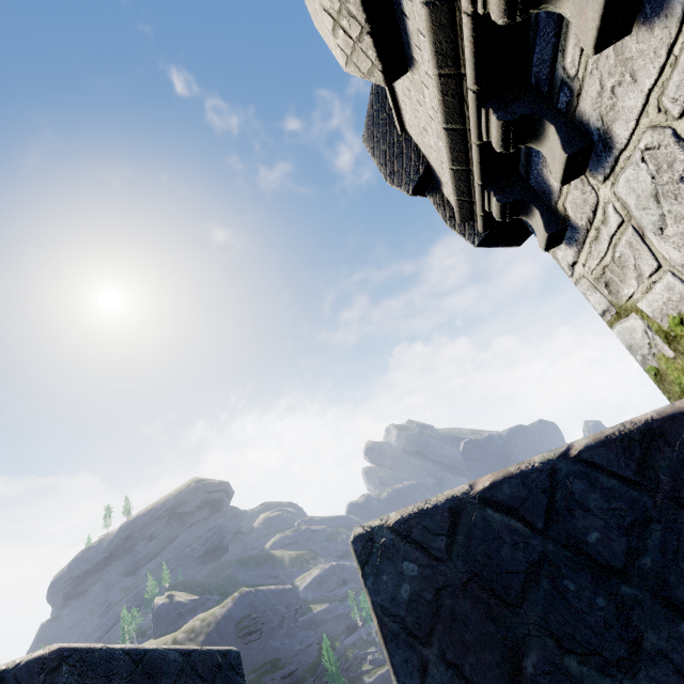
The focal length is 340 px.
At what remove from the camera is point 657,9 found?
60.9 inches

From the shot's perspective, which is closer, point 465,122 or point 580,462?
point 580,462

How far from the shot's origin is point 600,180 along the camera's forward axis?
2.47 m

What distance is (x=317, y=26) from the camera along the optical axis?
420cm

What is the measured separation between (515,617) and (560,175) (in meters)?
2.81

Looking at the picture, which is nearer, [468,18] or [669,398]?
[468,18]

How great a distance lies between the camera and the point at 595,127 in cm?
226

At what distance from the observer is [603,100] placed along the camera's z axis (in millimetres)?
2090

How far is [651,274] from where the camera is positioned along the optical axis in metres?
2.47

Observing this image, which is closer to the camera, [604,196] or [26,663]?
[26,663]

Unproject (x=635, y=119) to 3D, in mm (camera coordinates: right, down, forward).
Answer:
(1669, -1267, 1945)

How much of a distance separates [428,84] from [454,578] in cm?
393

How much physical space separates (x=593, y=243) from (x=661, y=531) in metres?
2.76

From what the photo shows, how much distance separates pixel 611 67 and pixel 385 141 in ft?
13.3

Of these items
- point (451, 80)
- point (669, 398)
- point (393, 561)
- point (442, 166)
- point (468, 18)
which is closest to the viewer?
point (393, 561)

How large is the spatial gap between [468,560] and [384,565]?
29cm

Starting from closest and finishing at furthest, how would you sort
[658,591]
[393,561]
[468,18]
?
[658,591] → [393,561] → [468,18]

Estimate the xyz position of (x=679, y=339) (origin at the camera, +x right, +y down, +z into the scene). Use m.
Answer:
(2.51, -0.02, 2.55)

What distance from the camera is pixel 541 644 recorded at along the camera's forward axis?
0.97 meters

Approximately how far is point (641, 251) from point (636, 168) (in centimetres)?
63

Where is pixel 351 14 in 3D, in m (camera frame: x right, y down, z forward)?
(0.08, -3.04, 3.17)

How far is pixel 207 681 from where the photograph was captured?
220 centimetres

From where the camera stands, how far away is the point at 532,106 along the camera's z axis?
8.46ft
